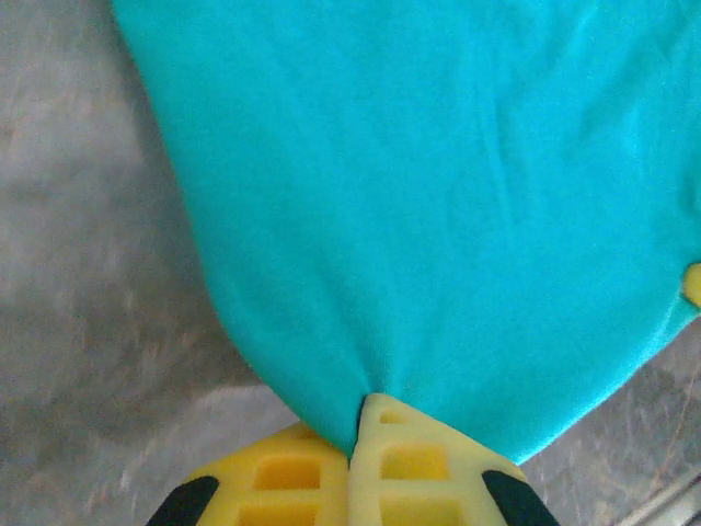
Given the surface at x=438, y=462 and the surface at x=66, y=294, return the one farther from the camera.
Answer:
the surface at x=66, y=294
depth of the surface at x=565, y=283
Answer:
approx. 17.1 cm
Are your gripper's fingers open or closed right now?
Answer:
They are closed, with the fingertips pressed together.
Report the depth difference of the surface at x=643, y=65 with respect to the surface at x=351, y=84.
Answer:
approx. 7.1 cm
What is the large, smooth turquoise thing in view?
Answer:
It is a piece of fabric, possibly a garment.
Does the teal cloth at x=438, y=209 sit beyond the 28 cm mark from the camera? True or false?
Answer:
false
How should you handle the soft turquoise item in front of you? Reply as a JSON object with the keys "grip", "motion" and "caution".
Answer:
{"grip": "pinch the edge firmly enough that it doesn't slip", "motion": "lift and move it slowly and smoothly", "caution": "avoid pulling hard, which could stretch or tear it"}
